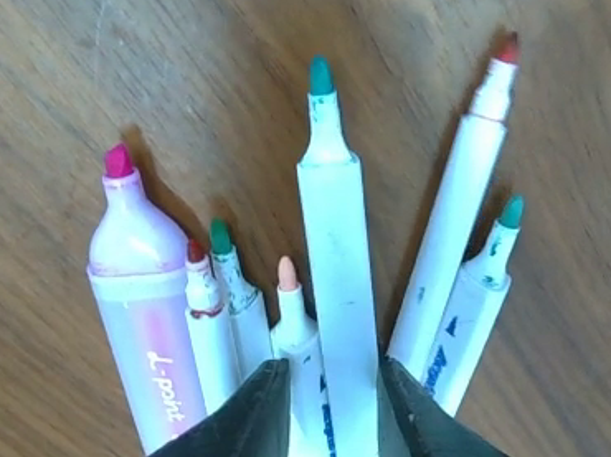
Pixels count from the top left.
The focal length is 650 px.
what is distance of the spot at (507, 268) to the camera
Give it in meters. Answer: around 0.150 m
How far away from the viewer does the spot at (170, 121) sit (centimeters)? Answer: around 13.6 cm
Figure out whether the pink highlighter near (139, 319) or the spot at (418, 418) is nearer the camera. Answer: the spot at (418, 418)
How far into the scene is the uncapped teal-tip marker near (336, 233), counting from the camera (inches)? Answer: around 5.3 in
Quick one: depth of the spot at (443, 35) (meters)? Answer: around 0.128 m
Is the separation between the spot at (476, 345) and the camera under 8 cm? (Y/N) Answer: N
